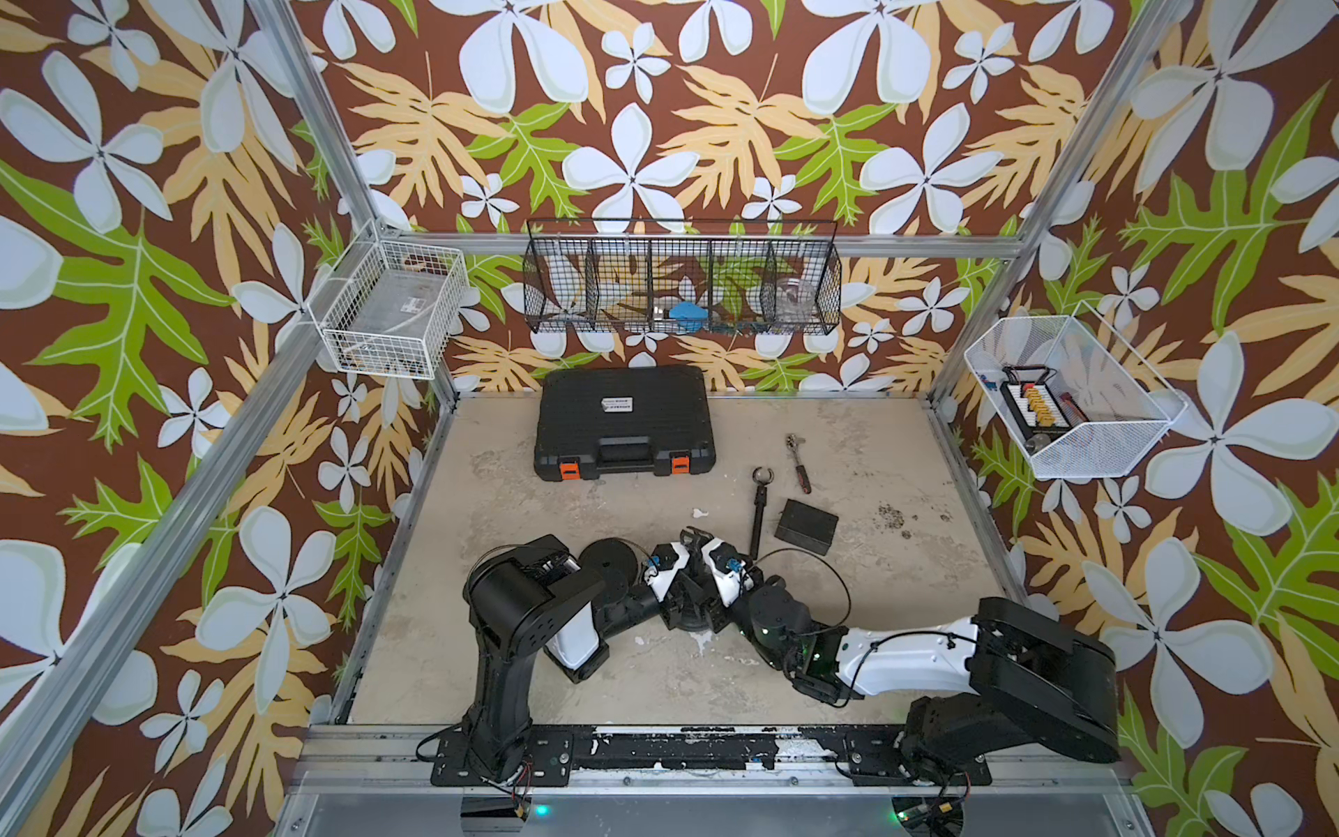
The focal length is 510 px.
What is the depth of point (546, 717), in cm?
79.9
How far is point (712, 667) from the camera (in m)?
0.84
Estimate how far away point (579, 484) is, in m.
1.07
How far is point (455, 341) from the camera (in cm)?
115.0
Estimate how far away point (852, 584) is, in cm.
93.1
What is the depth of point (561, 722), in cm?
79.4
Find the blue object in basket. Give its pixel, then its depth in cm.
(690, 317), 96.5 cm
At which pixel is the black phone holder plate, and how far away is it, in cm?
(809, 528), 96.0 cm
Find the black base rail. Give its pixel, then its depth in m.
(495, 762), 0.641 m
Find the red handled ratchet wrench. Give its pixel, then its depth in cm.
(791, 440), 112.0 cm
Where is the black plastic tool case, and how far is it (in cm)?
(591, 420), 108.7 cm
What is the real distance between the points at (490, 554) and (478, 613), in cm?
6.1
